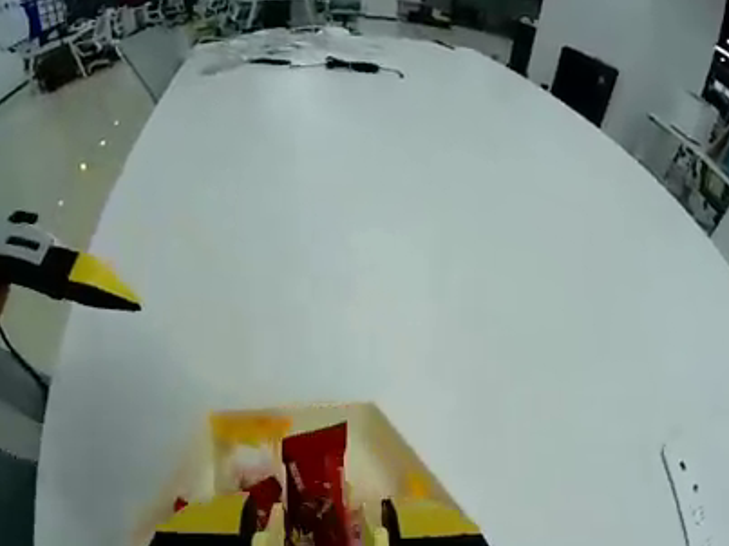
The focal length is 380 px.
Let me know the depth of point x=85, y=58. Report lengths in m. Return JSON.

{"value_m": 3.610}

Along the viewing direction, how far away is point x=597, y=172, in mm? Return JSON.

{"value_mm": 691}

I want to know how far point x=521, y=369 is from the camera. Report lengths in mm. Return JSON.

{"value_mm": 325}

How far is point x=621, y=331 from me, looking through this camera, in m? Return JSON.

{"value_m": 0.378}

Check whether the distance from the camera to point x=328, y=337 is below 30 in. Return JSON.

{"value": true}

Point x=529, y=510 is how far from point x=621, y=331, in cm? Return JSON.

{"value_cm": 25.7}

